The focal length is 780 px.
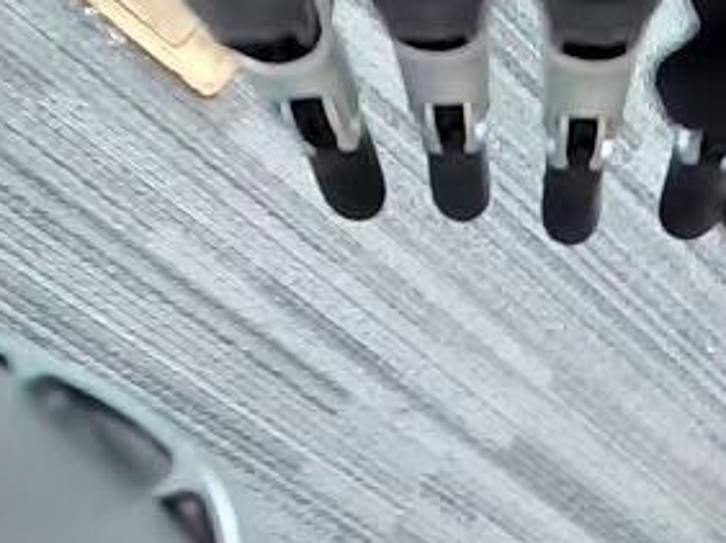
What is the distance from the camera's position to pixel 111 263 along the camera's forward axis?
492 millimetres

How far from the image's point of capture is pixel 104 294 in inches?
19.19

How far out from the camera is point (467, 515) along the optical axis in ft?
1.730

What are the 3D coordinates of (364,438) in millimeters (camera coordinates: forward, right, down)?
(516, 0, 111)

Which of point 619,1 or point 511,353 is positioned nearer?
point 619,1

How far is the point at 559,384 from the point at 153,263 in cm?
28.6

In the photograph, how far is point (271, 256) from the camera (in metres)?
0.517

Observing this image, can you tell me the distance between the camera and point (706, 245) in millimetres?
614

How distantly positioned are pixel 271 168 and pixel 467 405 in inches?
7.96

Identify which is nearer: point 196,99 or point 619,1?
point 619,1

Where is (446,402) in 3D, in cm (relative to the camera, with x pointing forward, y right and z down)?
(53.5, 5.7, 9.1)

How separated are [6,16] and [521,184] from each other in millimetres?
323

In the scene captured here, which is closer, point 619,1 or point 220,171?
point 619,1

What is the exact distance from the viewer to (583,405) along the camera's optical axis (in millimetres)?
563

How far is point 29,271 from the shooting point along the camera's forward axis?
0.480m

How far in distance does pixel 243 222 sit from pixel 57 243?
0.330 ft

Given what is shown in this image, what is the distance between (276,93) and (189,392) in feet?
1.204

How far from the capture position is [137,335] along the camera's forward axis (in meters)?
0.489

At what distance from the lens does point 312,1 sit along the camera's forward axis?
0.126 m

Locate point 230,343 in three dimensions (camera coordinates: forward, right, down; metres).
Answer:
(0.503, -0.079, 0.046)

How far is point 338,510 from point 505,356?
15.9cm
